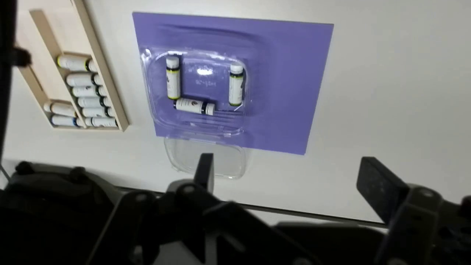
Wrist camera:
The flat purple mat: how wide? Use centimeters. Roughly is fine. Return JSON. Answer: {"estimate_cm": 33}
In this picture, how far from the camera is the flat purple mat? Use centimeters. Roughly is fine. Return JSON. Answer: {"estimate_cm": 48}
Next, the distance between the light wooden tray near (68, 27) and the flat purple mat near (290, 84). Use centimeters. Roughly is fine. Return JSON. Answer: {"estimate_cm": 42}
